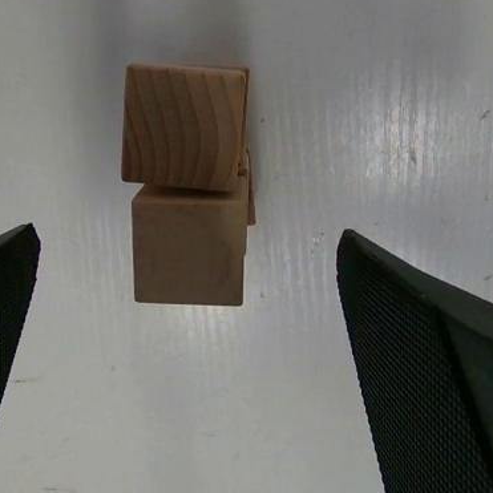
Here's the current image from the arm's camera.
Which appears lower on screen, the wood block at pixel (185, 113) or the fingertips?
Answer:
The fingertips
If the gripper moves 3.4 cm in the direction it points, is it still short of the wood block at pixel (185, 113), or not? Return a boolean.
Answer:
False
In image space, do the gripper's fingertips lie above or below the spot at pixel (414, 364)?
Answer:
Above
